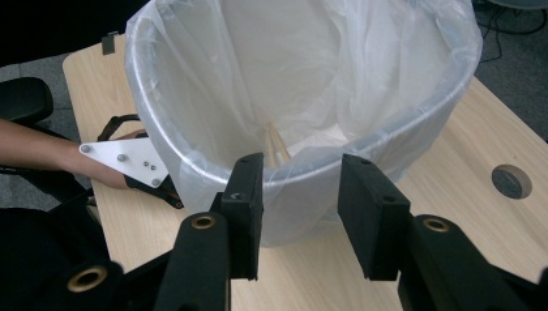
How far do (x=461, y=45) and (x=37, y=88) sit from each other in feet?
1.82

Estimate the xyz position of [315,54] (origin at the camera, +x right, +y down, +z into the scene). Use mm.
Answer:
(48, -117, 327)

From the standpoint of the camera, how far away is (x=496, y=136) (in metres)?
0.41

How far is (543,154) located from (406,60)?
332mm

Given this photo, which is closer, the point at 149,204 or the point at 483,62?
the point at 149,204

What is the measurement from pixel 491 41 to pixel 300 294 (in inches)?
63.41

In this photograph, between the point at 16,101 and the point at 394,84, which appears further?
the point at 16,101

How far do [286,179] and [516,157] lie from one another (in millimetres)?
418

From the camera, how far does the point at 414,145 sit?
17.2 centimetres

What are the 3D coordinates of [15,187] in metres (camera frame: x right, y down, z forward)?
(-1.052, 0.130, 1.143)

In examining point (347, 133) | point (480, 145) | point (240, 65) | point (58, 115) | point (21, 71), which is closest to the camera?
point (240, 65)

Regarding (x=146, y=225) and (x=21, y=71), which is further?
(x=21, y=71)

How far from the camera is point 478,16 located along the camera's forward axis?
143.1cm

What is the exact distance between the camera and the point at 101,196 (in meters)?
0.40

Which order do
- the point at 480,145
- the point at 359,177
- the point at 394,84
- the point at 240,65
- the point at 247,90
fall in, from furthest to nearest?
the point at 480,145, the point at 247,90, the point at 240,65, the point at 394,84, the point at 359,177

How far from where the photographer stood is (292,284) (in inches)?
13.37

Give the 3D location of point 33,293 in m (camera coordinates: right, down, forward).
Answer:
(-0.302, 0.173, 0.353)

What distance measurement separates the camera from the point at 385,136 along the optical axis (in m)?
0.15

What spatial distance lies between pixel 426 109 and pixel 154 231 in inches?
13.75

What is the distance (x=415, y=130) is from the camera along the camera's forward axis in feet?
0.50

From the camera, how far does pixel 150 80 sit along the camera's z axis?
0.567ft

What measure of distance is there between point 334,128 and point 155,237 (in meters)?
0.28

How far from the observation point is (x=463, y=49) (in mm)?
167
